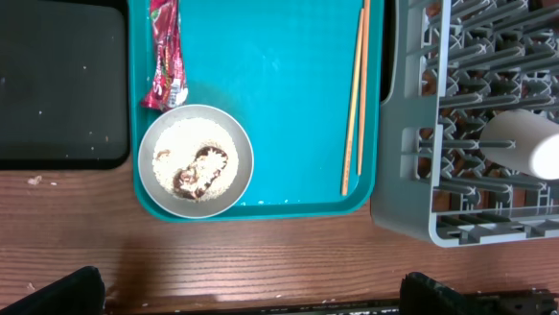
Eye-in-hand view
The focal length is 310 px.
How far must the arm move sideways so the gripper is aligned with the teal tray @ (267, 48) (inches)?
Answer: Right 0.7 inches
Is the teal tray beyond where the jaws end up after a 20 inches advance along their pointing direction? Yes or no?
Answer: No
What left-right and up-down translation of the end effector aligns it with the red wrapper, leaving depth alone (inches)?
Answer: Left 3.4 inches and up 0.2 inches
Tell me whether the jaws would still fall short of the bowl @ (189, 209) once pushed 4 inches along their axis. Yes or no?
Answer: Yes
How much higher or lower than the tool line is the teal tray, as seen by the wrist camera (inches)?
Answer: Up 1.7 inches
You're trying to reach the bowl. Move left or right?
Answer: Left
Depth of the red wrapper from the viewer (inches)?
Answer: 12.6 inches
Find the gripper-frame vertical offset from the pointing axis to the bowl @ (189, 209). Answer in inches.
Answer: Down 4.5 inches
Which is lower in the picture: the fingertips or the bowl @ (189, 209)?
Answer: The fingertips
